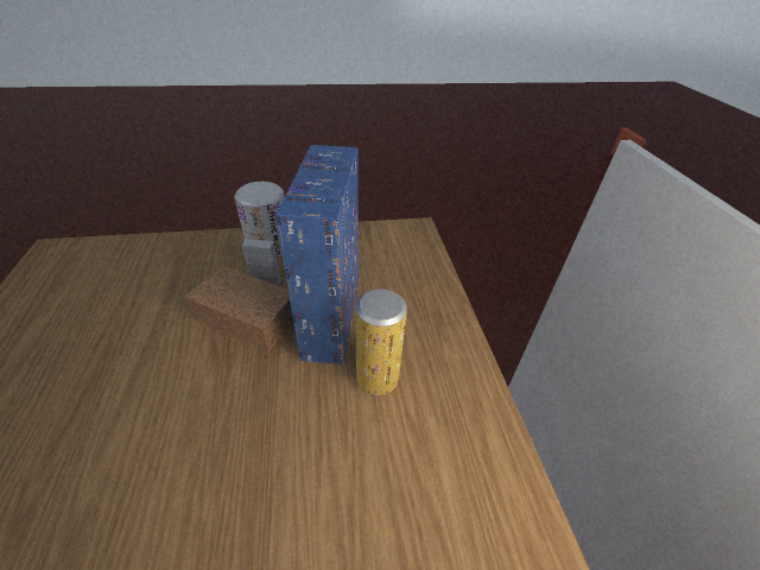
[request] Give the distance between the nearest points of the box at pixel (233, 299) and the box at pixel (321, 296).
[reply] 0.7 inches
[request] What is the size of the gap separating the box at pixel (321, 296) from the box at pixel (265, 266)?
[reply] 2.6 inches
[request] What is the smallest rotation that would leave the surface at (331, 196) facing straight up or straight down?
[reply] 0°
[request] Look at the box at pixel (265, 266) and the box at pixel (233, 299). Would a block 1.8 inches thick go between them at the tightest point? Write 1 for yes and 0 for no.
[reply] 0
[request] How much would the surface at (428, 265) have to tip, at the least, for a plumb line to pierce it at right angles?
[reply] 0°
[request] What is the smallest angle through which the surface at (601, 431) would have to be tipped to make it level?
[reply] 90°
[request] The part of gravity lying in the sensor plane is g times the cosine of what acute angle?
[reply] 43°
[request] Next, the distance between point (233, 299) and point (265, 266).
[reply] 3.2 inches
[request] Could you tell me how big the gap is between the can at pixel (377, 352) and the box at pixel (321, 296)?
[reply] 0.8 inches
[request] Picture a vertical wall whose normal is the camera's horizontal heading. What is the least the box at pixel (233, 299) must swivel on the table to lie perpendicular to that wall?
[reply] 67°
